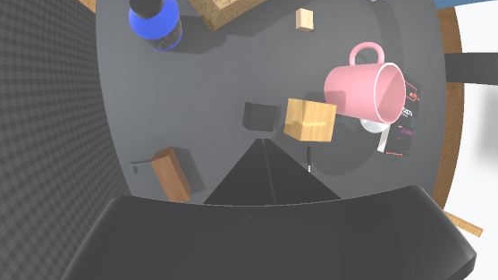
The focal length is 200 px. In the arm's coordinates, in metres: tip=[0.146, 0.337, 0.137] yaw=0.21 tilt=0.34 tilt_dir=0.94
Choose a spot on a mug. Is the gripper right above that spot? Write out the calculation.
Mug: at (360, 89)
Where the gripper would land: (223, 112)
Offset right in the image ≈ 0.172 m
Offset up in the image ≈ 0.040 m
Image right, in the arm's axes = (cos(yaw), sin(yaw)) = (cos(0.21), sin(0.21)) = (0.978, 0.208)
Image up, in the arm's axes = (-sin(yaw), cos(yaw)) = (-0.208, 0.978)
Move = offset right × image right + offset up × image up = 0.172 × (0.978, 0.208) + 0.040 × (-0.208, 0.978) = (0.160, 0.075) m
Goal = tip + move = (0.146, 0.337) + (0.160, 0.075) = (0.306, 0.412) m
Length of the move = √(0.160² + 0.075²) = 0.177 m
Lined up (within 0.02 m)? 0.177 ≥ 0.02, so no
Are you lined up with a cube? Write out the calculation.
Cube: at (258, 116)
Where the gripper would land: (223, 112)
Offset right in the image ≈ 0.042 m
Offset up in the image ≈ -0.002 m
Image right, in the arm's axes = (cos(yaw), sin(yaw)) = (cos(0.21), sin(0.21)) = (0.978, 0.208)
Image up, in the arm's axes = (-sin(yaw), cos(yaw)) = (-0.208, 0.978)
Move = offset right × image right + offset up × image up = 0.042 × (0.978, 0.208) + (-0.002) × (-0.208, 0.978) = (0.041, 0.007) m
Goal = tip + move = (0.146, 0.337) + (0.041, 0.007) = (0.187, 0.344) m
Length of the move = √(0.041² + 0.007²) = 0.042 m
Lined up (within 0.02 m)? 0.042 ≥ 0.02, so no
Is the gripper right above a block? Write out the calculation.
Block: at (171, 175)
Where the gripper would land: (223, 112)
Offset right in the image ≈ -0.077 m
Offset up in the image ≈ -0.075 m
Image right, in the arm's axes = (cos(yaw), sin(yaw)) = (cos(0.21), sin(0.21)) = (0.978, 0.208)
Image up, in the arm's axes = (-sin(yaw), cos(yaw)) = (-0.208, 0.978)
Move = offset right × image right + offset up × image up = -0.077 × (0.978, 0.208) + (-0.075) × (-0.208, 0.978) = (-0.060, -0.089) m
Goal = tip + move = (0.146, 0.337) + (-0.060, -0.089) = (0.086, 0.248) m
Length of the move = √((-0.060)² + (-0.089)²) = 0.107 m
Lined up (within 0.02 m)? 0.107 ≥ 0.02, so no
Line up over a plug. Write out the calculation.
Plug: at (308, 157)
Where the gripper would land: (223, 112)
Offset right in the image ≈ 0.143 m
Offset up in the image ≈ -0.081 m
Image right, in the arm's axes = (cos(yaw), sin(yaw)) = (cos(0.21), sin(0.21)) = (0.978, 0.208)
Image up, in the arm's axes = (-sin(yaw), cos(yaw)) = (-0.208, 0.978)
Move = offset right × image right + offset up × image up = 0.143 × (0.978, 0.208) + (-0.081) × (-0.208, 0.978) = (0.157, -0.049) m
Goal = tip + move = (0.146, 0.337) + (0.157, -0.049) = (0.303, 0.288) m
Length of the move = √(0.157² + (-0.049)²) = 0.164 m
Lined up before moving (within 0.02 m)? 0.164 ≥ 0.02, so no
